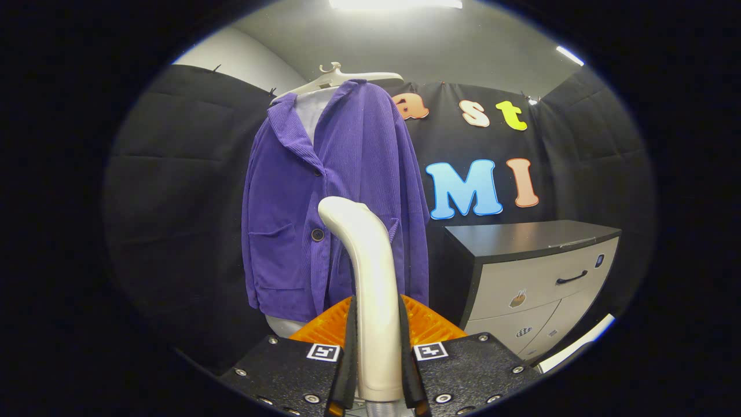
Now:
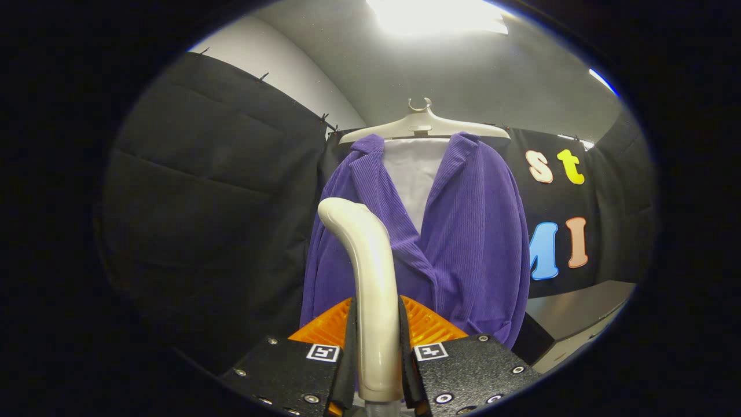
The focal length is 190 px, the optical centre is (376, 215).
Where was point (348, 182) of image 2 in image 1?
[269, 129]
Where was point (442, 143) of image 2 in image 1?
[336, 89]
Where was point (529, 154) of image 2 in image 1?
[463, 103]
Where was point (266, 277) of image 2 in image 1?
[230, 236]
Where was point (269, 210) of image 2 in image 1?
[225, 176]
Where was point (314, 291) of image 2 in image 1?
[249, 208]
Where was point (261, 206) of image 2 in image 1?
[219, 173]
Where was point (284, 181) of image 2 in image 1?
[236, 150]
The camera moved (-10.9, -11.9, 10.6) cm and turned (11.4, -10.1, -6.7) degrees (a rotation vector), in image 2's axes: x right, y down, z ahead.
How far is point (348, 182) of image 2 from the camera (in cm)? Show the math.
Match in image 1: (269, 129)
Lens distortion: too large to triangulate
Depth by eye ≈ 30.4 cm
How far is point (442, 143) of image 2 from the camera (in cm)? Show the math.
Match in image 1: (336, 89)
Lens distortion: too large to triangulate
Depth by eye ≈ 30.1 cm
